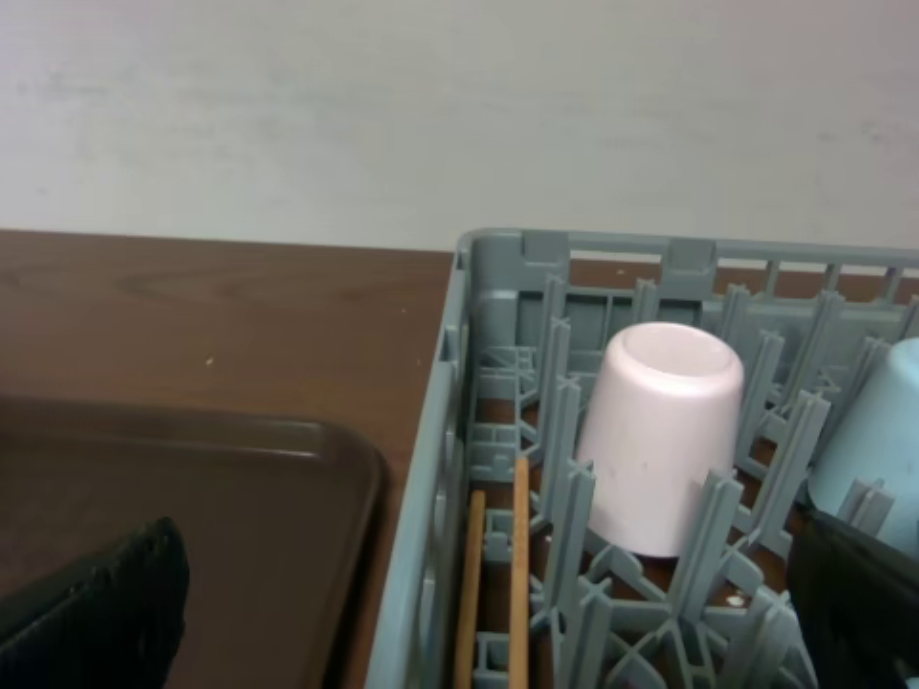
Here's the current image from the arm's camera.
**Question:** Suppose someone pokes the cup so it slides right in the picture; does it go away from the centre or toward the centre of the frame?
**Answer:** away from the centre

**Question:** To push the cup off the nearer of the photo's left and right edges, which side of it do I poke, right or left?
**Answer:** left

